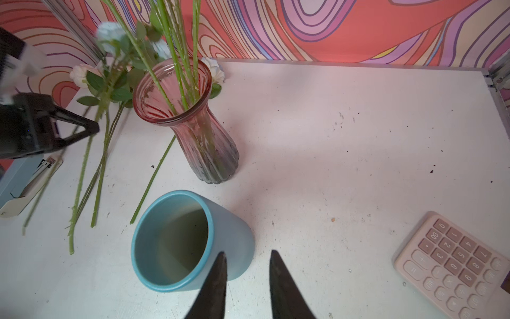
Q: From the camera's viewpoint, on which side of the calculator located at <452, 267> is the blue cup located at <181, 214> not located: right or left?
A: Right.
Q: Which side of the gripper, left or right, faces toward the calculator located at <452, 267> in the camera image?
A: Right.
